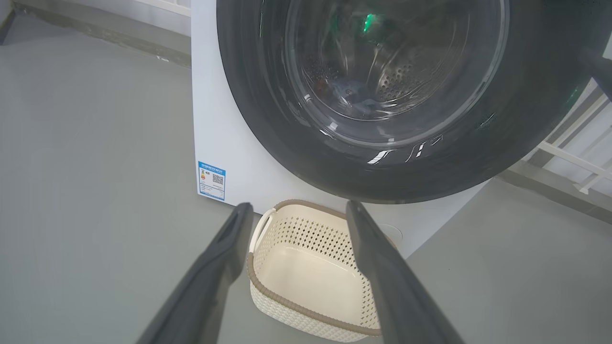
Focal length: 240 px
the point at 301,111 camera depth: 16 inches
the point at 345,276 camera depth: 22 inches
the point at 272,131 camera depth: 16 inches
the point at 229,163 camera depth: 20 inches
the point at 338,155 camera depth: 17 inches
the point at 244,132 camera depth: 18 inches
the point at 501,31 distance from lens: 11 inches
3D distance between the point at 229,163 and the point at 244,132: 4 inches
